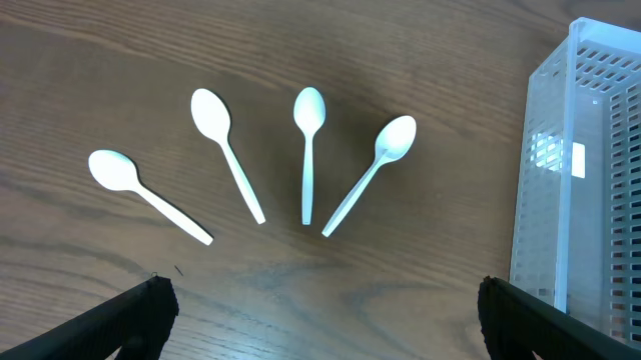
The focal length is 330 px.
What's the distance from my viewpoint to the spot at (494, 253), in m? 0.355 m.
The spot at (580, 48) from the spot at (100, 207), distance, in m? 0.558 m.
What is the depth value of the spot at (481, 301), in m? 0.094 m.
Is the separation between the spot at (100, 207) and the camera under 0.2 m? No.
